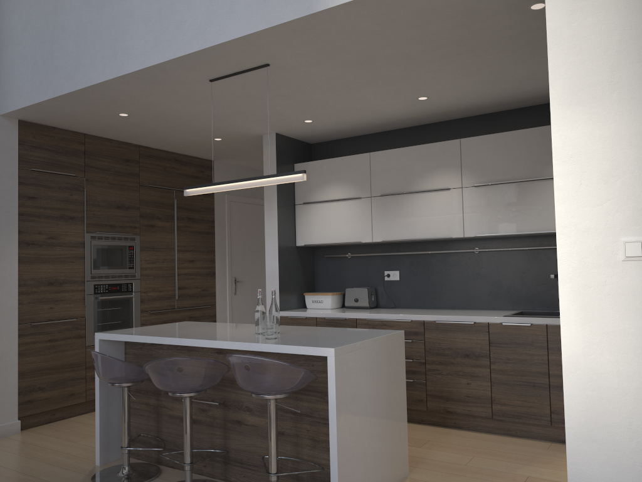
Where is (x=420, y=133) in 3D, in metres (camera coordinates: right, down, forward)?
(0.90, -0.97, 5.01)

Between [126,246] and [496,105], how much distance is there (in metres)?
6.35

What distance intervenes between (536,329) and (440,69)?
188 centimetres

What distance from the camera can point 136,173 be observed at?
5467 millimetres

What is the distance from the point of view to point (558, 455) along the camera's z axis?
11.7 feet

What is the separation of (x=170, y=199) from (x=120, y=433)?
8.91 ft

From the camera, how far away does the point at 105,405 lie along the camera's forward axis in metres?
3.63

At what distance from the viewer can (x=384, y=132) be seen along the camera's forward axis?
17.1ft

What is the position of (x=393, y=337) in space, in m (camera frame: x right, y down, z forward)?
(0.42, 0.56, 3.19)

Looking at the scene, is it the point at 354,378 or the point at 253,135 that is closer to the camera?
the point at 354,378

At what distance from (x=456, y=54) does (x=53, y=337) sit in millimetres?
3845

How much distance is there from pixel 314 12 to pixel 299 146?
273 cm

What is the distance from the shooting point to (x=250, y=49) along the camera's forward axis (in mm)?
3208

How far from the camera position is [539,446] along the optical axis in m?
3.73

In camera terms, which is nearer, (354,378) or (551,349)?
(354,378)

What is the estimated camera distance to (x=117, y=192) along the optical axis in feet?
17.3

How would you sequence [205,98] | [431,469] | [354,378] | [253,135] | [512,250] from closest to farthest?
[354,378], [431,469], [205,98], [512,250], [253,135]

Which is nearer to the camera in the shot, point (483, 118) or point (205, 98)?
point (205, 98)

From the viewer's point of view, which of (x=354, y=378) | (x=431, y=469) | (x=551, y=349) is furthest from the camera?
(x=551, y=349)

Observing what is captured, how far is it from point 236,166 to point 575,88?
503 cm

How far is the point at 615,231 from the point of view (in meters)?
2.01

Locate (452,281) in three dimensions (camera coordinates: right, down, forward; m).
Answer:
(1.14, 0.35, 4.82)

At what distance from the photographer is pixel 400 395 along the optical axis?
324cm
